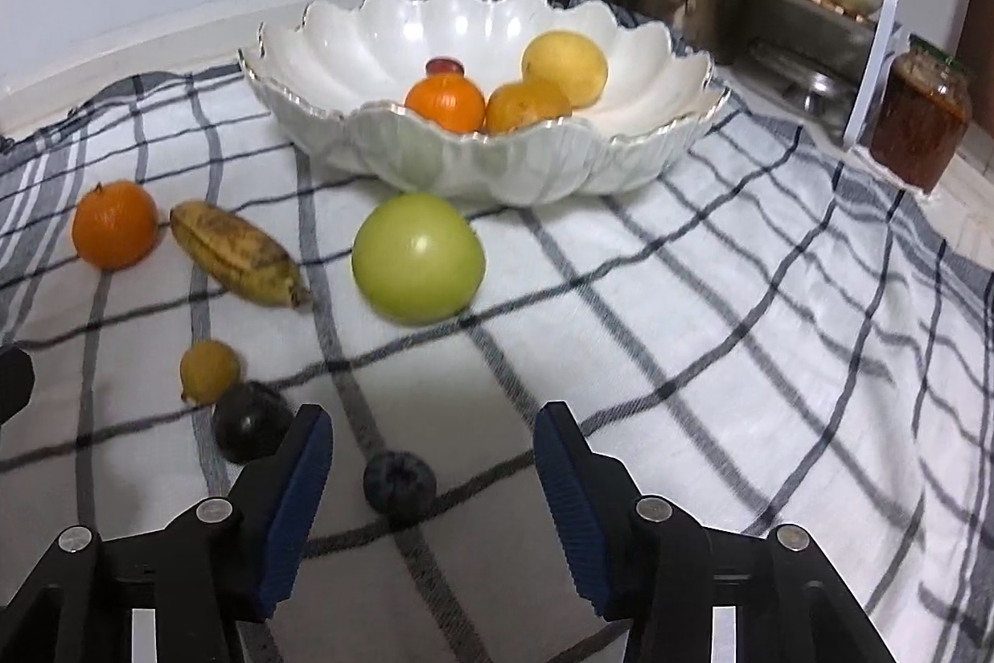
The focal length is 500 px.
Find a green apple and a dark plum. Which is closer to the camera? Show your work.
Green apple: at (417, 257), depth ≈ 16.7 cm
Dark plum: at (252, 421), depth ≈ 13.8 cm
Comparison: 13.8 < 16.7
Answer: dark plum
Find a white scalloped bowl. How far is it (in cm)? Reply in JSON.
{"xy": [345, 52], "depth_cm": 34.0}
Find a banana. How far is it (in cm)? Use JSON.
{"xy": [240, 253], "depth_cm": 18.7}
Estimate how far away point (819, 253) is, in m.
0.228
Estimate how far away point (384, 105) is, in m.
0.172
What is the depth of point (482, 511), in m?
0.138
